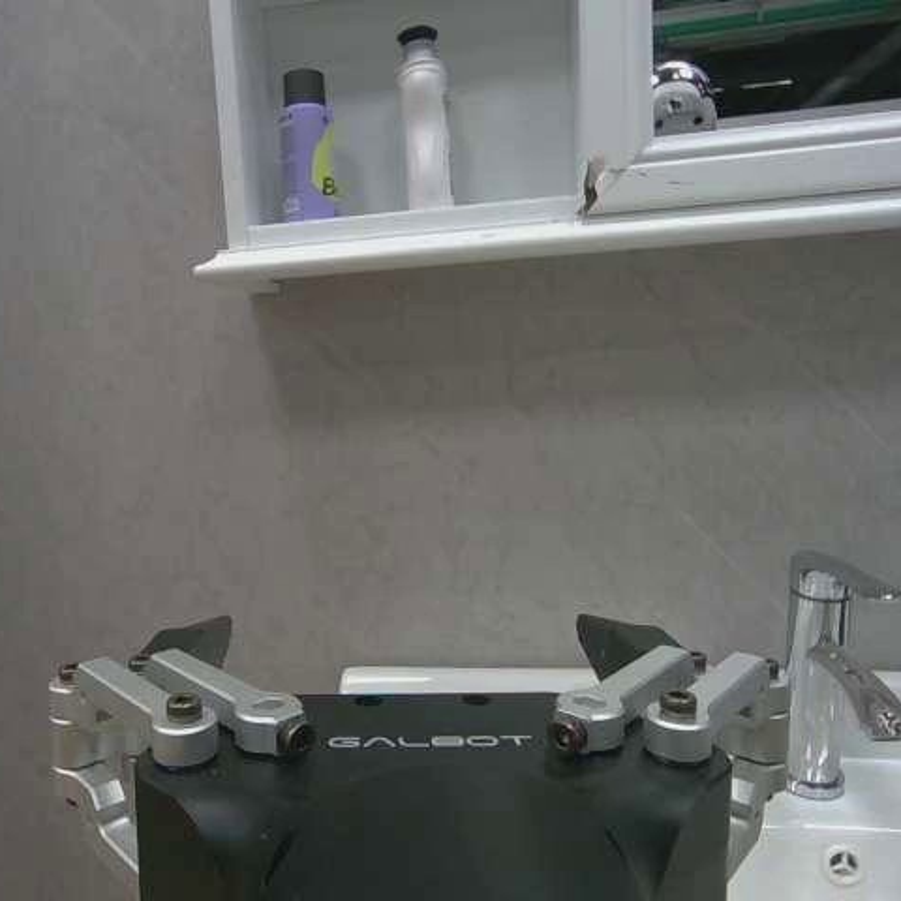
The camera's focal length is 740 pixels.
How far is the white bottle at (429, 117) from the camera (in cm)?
59.8
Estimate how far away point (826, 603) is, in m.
0.543
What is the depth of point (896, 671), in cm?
62.2
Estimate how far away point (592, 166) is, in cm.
52.0
